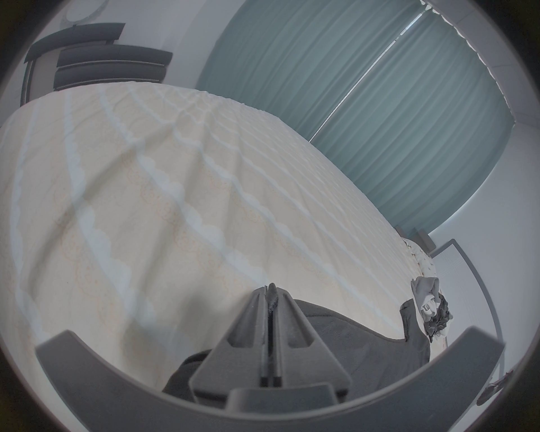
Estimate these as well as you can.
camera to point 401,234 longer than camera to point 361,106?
Yes
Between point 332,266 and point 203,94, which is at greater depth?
point 203,94
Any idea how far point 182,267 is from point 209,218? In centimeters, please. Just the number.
5.2
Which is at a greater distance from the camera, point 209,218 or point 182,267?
point 209,218
